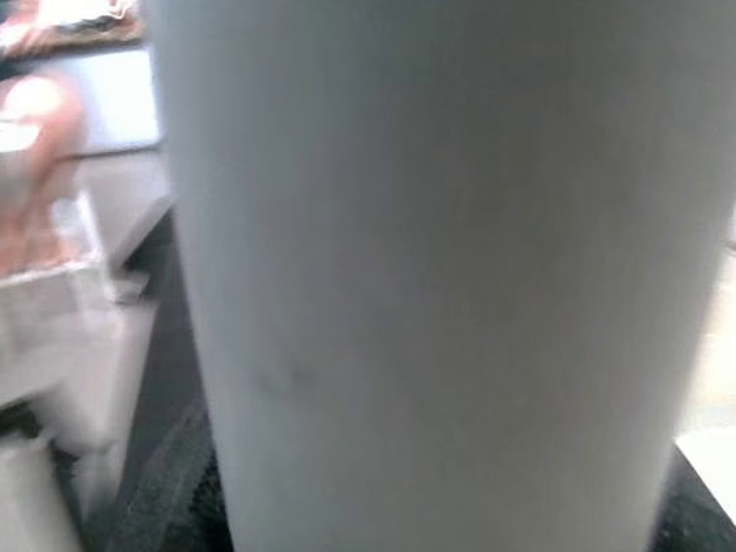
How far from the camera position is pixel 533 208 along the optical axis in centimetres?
4.7

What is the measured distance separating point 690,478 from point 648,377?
0.062 ft

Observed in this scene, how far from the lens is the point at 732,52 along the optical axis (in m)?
0.046

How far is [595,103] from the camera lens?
44mm

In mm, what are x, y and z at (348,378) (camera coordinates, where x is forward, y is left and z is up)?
(54, 2, -10)

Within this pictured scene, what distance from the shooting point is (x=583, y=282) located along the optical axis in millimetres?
50

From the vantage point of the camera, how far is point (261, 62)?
0.045 m

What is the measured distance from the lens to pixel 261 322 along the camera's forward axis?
55mm

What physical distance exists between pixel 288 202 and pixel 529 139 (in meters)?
0.020

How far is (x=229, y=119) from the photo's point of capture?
0.048 meters

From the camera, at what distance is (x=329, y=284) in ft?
0.165

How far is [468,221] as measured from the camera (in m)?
0.047

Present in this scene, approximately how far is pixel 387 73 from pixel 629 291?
0.030 meters

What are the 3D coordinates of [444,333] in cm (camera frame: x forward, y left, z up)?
(5.1, -0.7, -0.5)

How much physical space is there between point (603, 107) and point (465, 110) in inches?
0.43

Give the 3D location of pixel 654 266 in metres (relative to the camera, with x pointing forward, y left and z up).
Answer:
(0.051, -0.026, 0.001)
